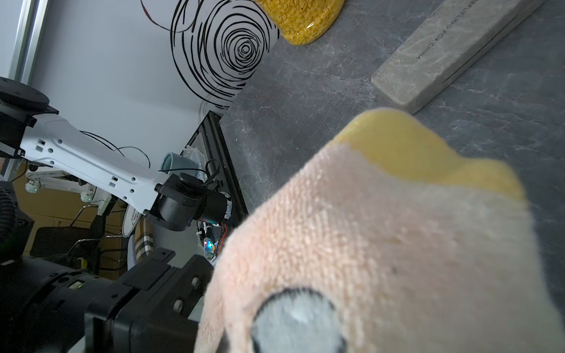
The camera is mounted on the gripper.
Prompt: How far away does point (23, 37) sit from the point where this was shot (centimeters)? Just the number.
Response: 38.9

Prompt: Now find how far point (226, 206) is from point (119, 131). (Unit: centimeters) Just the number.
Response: 40.2

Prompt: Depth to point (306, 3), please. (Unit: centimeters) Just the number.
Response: 38.9

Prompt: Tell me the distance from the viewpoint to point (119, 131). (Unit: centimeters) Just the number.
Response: 59.1

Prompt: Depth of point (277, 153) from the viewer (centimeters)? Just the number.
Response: 43.3

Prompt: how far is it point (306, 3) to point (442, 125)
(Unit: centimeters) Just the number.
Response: 27.8

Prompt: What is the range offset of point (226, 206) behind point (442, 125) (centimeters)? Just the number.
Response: 17.9

